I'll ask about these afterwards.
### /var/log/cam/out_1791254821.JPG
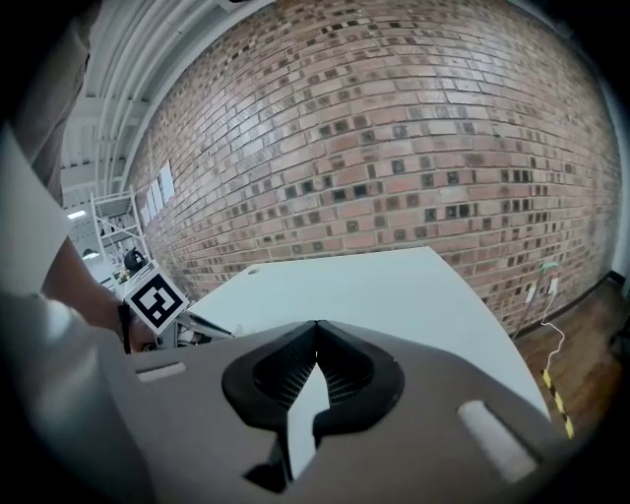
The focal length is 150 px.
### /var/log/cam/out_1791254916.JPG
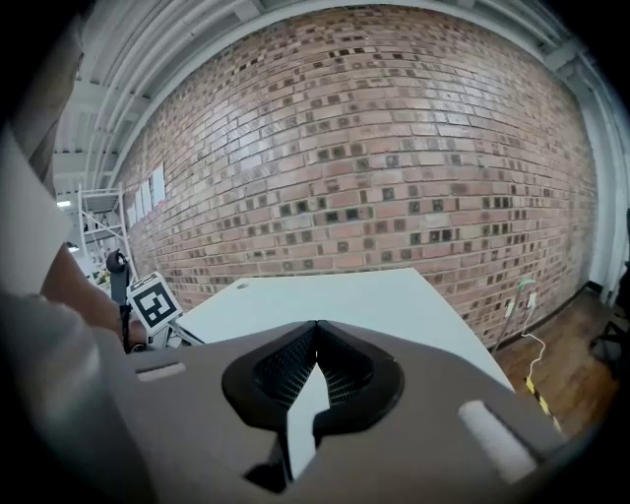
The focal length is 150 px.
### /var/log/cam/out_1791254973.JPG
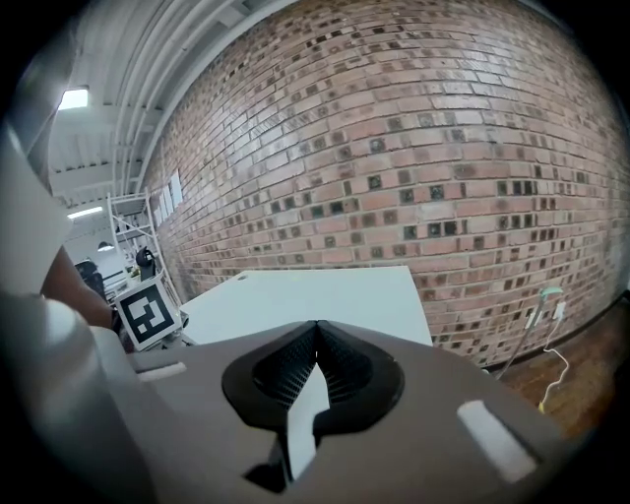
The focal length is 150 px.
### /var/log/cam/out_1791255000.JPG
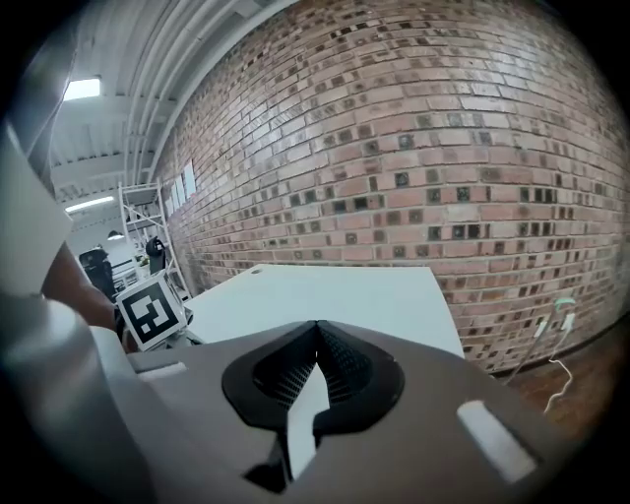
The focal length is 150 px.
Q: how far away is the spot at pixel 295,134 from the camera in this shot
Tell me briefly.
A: Roughly 50.9 centimetres from the viewpoint.
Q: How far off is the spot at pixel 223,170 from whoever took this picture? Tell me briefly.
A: Around 75.1 centimetres.
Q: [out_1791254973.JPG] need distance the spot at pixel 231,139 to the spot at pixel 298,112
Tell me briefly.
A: Best guess: 40.2 centimetres.
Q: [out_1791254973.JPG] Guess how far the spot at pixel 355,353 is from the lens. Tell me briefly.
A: Estimated at 6.5 centimetres.
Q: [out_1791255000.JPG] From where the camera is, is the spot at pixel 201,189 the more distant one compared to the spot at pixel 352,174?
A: Yes.
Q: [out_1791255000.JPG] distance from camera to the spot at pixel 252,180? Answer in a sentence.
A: It's roughly 67.3 centimetres from the lens.
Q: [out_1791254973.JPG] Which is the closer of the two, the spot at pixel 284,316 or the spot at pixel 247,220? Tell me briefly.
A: Should be the spot at pixel 284,316.
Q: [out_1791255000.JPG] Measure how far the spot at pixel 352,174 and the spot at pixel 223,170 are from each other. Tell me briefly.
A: Around 77.3 centimetres.
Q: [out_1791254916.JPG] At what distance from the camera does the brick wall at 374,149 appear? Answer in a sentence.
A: I'd estimate 47.1 centimetres.
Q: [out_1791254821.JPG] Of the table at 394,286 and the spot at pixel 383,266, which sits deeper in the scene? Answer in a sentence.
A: That's the spot at pixel 383,266.
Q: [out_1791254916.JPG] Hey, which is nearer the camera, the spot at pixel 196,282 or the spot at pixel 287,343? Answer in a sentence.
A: The spot at pixel 287,343 is the nearer one.
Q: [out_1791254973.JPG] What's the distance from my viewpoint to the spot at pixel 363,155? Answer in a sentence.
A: The depth is 43.2 centimetres.
